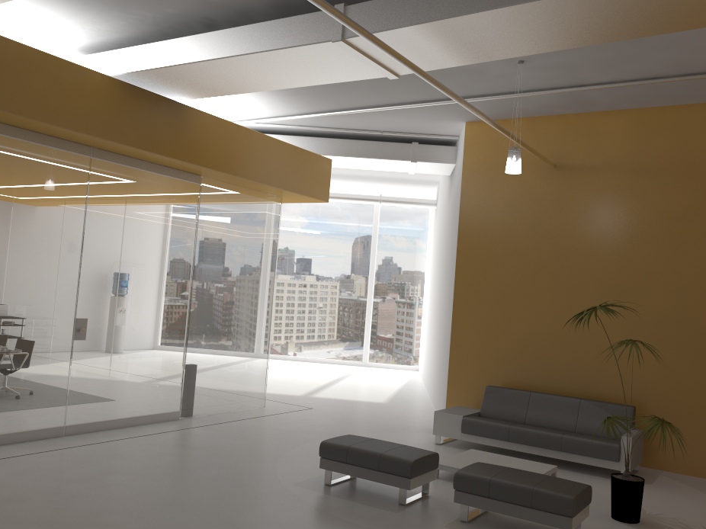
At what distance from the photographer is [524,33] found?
216 inches

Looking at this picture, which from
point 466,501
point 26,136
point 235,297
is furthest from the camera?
point 235,297

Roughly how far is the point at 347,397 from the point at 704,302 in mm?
6253

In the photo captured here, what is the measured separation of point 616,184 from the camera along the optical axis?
8.71 meters

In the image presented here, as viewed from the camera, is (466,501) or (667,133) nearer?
(466,501)

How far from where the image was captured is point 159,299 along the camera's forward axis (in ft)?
28.5

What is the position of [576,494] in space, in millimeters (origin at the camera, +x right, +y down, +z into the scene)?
(1736, 1783, 5236)

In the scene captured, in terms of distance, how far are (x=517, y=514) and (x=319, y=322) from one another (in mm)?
12818

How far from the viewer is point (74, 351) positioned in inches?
303

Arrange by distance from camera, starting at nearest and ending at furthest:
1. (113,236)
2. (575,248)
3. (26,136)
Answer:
1. (26,136)
2. (113,236)
3. (575,248)

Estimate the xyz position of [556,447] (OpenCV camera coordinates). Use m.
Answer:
(2.34, 2.11, 7.78)

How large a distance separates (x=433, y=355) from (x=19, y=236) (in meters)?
7.95

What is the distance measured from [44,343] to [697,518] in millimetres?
6805

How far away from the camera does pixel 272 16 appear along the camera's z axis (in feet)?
21.9

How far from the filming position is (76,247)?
25.1 feet

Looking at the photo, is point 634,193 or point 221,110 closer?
point 634,193

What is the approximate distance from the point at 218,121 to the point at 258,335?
334 cm

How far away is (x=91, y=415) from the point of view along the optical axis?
790 centimetres

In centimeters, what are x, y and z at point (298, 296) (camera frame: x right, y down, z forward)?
(-145, 84, 1805)

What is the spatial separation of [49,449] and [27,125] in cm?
332

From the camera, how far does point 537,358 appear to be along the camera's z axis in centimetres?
908

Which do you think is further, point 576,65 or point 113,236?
point 113,236

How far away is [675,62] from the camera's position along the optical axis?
7015 mm
